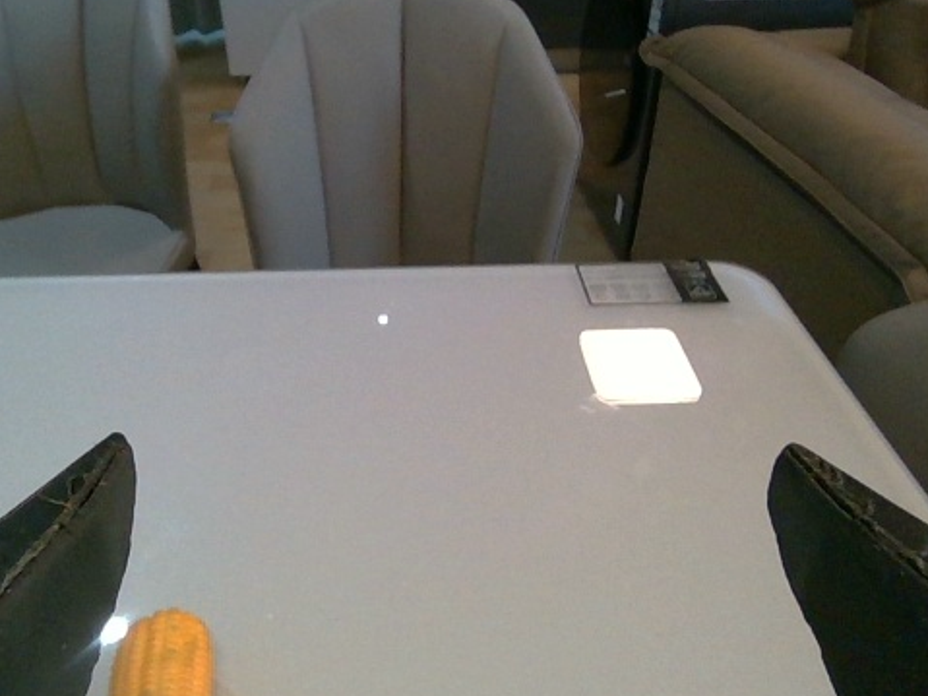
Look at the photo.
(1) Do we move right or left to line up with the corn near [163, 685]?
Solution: left
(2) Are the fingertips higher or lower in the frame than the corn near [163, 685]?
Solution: higher
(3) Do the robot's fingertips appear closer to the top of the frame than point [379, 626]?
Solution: yes
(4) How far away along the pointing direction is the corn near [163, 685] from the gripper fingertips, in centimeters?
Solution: 14cm
